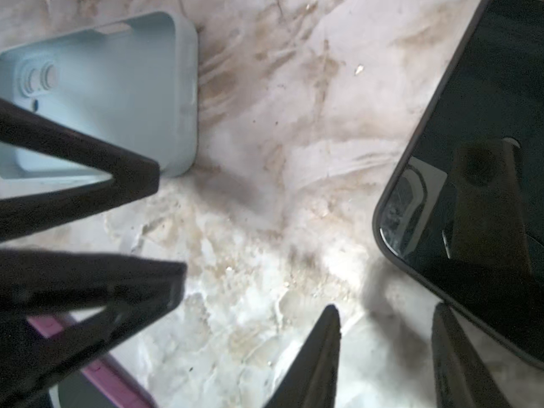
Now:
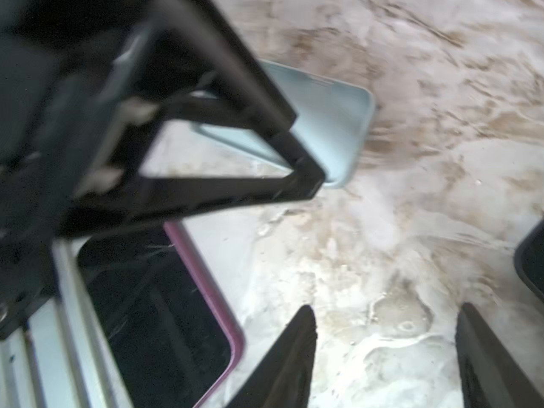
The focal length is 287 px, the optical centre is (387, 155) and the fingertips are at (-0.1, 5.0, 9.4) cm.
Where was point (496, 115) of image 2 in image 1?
out of view
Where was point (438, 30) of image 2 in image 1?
out of view
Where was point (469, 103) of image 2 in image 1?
out of view
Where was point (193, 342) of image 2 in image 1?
out of view
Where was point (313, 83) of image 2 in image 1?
[110, 40]
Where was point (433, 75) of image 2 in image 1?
out of view
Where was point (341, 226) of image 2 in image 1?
[209, 218]
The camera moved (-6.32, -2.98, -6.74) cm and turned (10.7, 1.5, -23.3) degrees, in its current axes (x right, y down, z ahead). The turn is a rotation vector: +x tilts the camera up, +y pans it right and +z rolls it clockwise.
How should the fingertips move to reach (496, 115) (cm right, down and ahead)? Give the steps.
In image 1: out of view, so can't triangulate
Depth by eye ≈ 19.7 cm
Right of the camera = (x - centre x) · depth / focal length = (496 - 387) · 19.7 / 287 = 7.5 cm
Down from the camera = (y - centre y) · depth / focal length = (115 - 155) · 19.7 / 287 = -2.7 cm
From the fingertips = (right, down, depth) - fingertips = (7.5, -2.7, 19.7) - (-0.1, 5.0, 9.4) = (7.6, -7.7, 10.3) cm
Between the fingers? no
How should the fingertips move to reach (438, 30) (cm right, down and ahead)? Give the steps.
In image 1: out of view, so can't triangulate
Depth by eye ≈ 22.8 cm
Right of the camera ≈ 4.0 cm
Down from the camera ≈ -9.4 cm
From the fingertips = (right, down, depth) - fingertips = (4.0, -9.4, 22.8) - (-0.1, 5.0, 9.4) = (4.1, -14.4, 13.4) cm
Between the fingers? no
